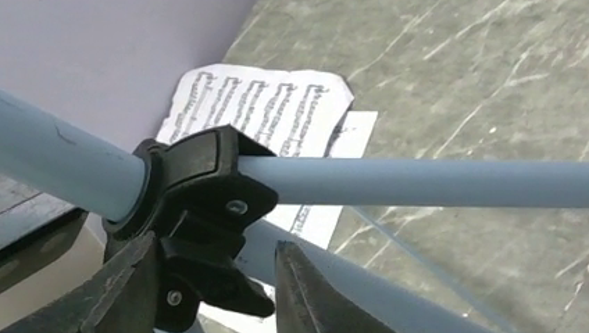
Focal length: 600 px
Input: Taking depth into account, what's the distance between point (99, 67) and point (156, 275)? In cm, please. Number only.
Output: 60.1
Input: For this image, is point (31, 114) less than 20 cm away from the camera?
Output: yes
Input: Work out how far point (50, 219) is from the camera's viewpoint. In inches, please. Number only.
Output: 6.8
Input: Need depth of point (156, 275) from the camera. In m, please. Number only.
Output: 0.134
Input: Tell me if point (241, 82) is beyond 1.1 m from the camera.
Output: no
